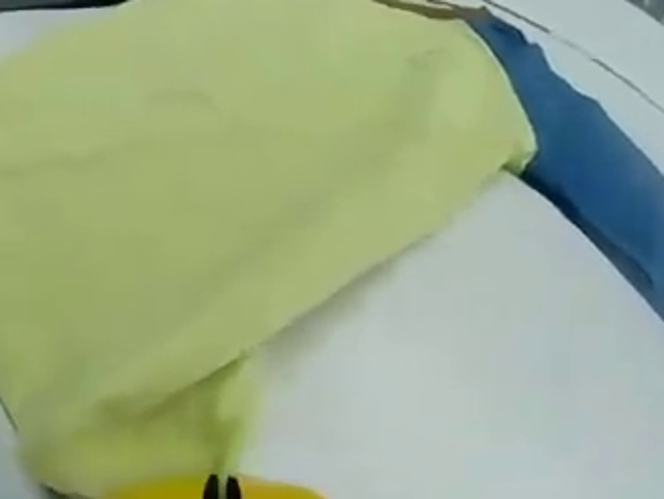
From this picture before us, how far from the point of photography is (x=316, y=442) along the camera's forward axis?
0.125 meters

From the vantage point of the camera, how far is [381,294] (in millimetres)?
161

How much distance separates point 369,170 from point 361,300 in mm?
58

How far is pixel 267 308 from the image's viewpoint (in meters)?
0.140

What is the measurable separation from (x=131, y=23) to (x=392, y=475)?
346 mm

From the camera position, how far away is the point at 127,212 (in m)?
0.167

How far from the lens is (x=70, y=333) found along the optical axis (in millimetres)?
133

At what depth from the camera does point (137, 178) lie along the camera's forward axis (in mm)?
179

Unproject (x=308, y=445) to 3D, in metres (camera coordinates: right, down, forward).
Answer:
(-0.005, 0.060, 0.124)

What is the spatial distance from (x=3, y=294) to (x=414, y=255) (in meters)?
0.171

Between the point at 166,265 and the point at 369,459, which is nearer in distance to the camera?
the point at 369,459

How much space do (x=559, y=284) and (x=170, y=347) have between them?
16.1 cm

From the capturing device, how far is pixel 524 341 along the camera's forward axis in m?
0.154

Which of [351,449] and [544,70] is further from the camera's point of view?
[544,70]

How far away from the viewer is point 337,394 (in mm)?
135

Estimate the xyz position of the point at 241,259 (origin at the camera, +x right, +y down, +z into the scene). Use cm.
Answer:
(-3.2, 0.4, 15.2)

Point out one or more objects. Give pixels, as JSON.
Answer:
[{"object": "blue sleeve", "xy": [662, 247]}]
